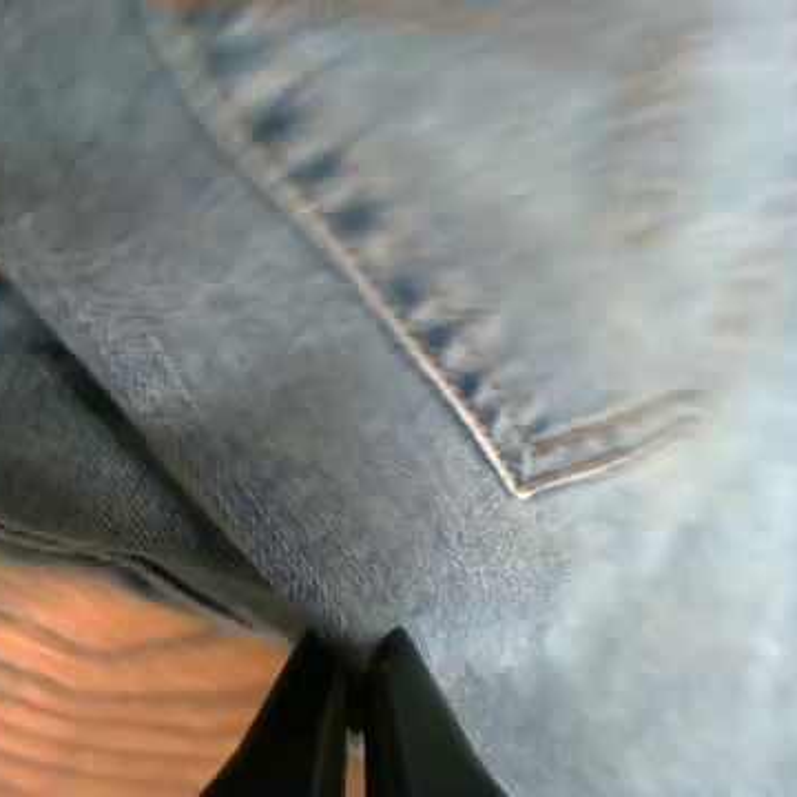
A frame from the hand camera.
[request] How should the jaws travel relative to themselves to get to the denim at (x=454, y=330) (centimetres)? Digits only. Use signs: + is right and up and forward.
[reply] [+2.2, +1.5, +8.2]
